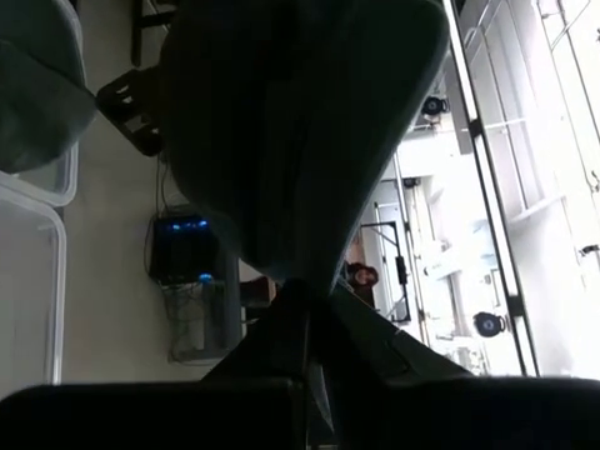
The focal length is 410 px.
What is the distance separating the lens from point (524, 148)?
279.3cm

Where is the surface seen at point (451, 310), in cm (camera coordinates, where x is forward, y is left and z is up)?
(348.2, -127.9, -72.5)

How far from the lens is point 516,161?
2800 mm

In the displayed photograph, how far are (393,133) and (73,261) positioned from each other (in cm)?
223.2

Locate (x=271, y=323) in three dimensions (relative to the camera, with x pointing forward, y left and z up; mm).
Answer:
(76, 5, -19)

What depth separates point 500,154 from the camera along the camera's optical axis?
2.84 metres

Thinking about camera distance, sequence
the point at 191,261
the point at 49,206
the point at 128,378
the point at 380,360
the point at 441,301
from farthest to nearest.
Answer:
the point at 441,301
the point at 191,261
the point at 128,378
the point at 49,206
the point at 380,360

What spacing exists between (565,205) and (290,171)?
2828 millimetres

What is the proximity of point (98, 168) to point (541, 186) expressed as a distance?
276.8 centimetres

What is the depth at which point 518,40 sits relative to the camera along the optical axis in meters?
2.93

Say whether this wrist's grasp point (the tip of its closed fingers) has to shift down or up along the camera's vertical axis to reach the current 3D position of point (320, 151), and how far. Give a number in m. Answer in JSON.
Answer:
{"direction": "up", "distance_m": 0.037}

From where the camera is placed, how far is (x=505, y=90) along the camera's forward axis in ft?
9.71

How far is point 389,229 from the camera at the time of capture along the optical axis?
12.190ft

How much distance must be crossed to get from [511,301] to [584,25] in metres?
1.62

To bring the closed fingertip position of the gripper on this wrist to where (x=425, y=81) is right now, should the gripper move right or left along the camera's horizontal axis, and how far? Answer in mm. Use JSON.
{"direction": "right", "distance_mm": 22}

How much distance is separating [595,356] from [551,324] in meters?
0.25

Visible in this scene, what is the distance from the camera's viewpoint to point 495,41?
10.266 ft

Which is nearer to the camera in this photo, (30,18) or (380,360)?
(380,360)

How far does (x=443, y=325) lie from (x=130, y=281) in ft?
8.25

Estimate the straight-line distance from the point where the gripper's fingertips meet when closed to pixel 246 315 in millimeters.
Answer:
2967

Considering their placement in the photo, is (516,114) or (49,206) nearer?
(49,206)

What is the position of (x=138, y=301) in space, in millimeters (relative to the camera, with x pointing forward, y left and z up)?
(2564, 1051, -499)

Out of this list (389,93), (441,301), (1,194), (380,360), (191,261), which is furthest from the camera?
(441,301)

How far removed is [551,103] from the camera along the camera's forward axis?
2.57 metres

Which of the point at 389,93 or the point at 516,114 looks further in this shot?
the point at 516,114

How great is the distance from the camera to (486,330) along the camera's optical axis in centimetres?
312.7

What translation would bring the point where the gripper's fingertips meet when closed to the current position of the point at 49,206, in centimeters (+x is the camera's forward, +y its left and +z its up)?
(28.7, 26.0, 3.7)
